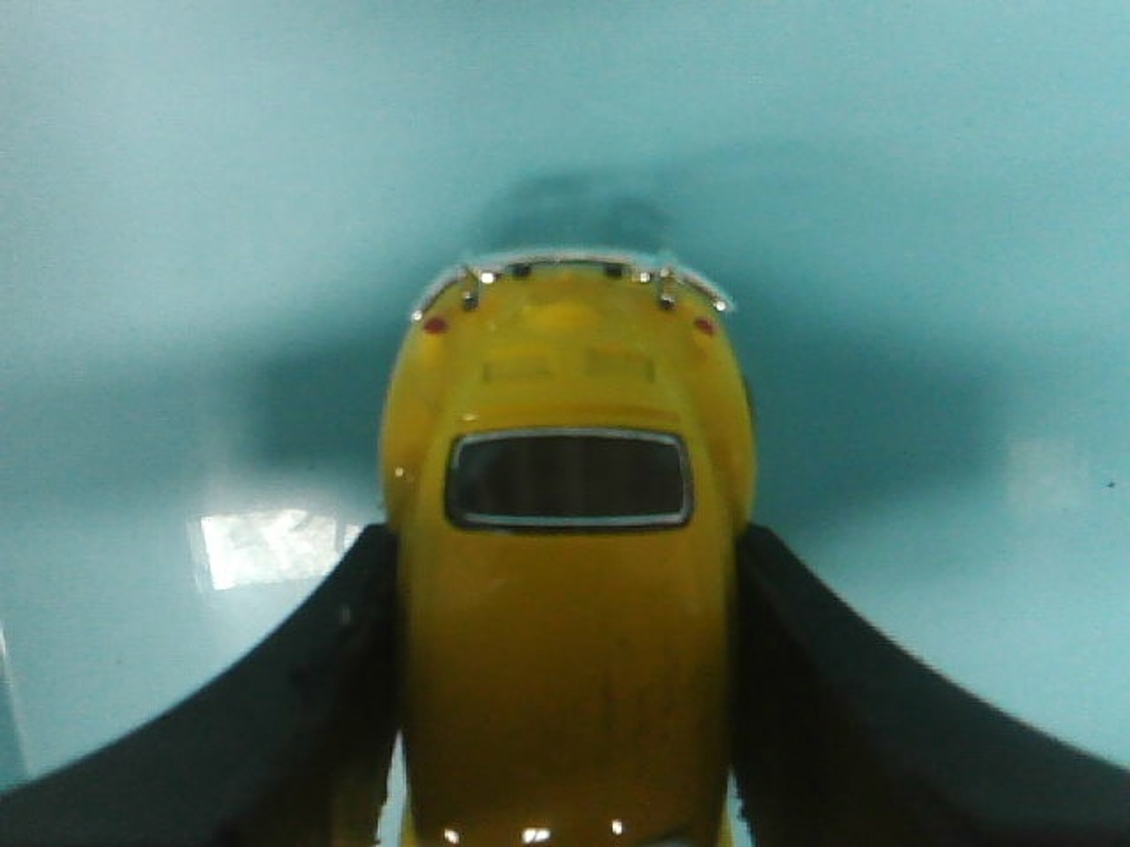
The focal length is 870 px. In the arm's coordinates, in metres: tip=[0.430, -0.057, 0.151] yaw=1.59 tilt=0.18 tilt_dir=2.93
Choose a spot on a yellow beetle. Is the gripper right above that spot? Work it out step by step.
Yellow beetle: at (565, 584)
Spot straight below the gripper: (563, 635)
Gap right in the picture ≈ -0.002 m
Gap up in the picture ≈ 0.017 m
Picture right, in the arm's axes = (cos(yaw), sin(yaw)) = (cos(1.59), sin(1.59)) = (-0.019, 1.000)
Picture up, in the arm's axes = (-sin(yaw), cos(yaw)) = (-1.000, -0.019)
Move = gap right * picture right + gap up * picture up = -0.002 * (-0.019, 1.000) + 0.017 * (-1.000, -0.019) = (-0.017, -0.002) m
Goal = tip + move = (0.430, -0.057) + (-0.017, -0.002) = (0.413, -0.059) m
Length of the move = sqrt((-0.017)^2 + (-0.002)^2) = 0.017 m
Lined up (within 0.02 m)? 0.017 < 0.02, so yes
